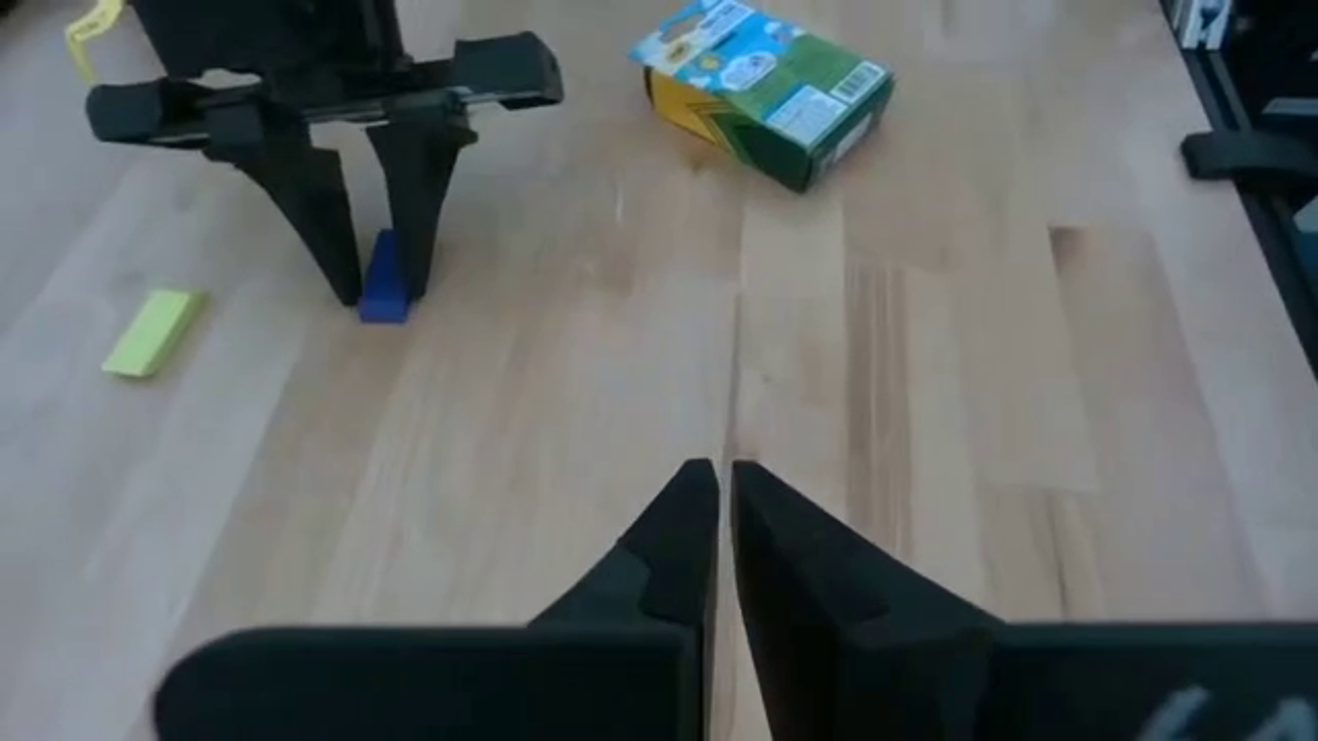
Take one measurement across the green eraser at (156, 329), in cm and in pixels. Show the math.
True size ≈ 4.3 cm
Edges: (126, 375), (181, 293)
Apparent size = √((181 - 126)² + (375 - 293)²) = 99 px
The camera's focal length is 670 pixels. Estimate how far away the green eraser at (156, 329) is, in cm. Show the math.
Depth = focal length × true size / apparent size = 670 × 4.3 / 99 = 29.1 cm
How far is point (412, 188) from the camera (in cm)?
28.0
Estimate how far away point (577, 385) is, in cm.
27.7
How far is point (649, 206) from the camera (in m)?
0.33
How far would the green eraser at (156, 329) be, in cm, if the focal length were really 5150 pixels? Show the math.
Depth = focal length × true size / apparent size = 5150 × 4.3 / 99 = 223.7 cm
